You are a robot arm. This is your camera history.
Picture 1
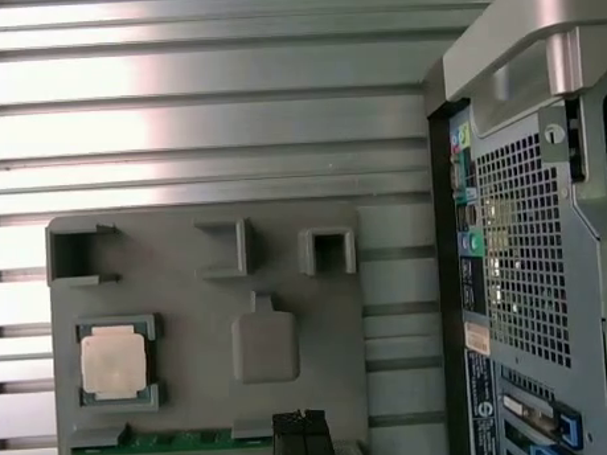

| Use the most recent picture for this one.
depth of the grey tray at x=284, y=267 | 14.6 inches |
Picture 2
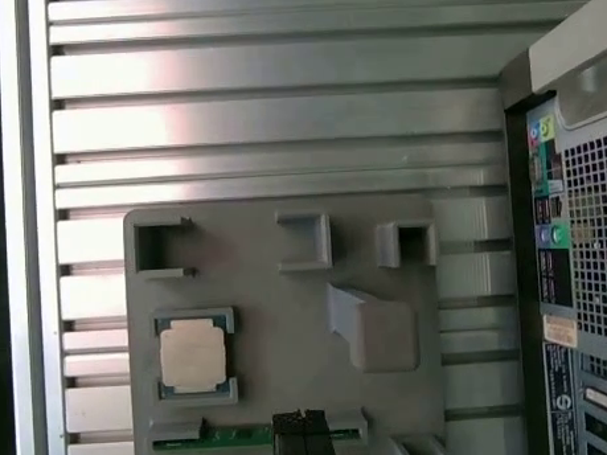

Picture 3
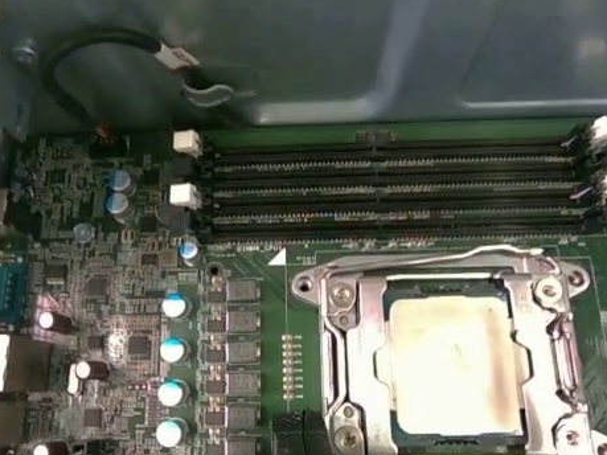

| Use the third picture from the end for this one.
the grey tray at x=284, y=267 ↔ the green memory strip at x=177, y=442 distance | 5.4 inches |
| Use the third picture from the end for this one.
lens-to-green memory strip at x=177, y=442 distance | 13.6 inches |
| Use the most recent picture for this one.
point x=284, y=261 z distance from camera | 7.4 inches |
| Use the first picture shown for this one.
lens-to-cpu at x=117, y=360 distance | 13.5 inches |
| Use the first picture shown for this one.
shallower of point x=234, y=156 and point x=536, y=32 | Point x=536, y=32 |
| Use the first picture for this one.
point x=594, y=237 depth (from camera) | 8.6 inches |
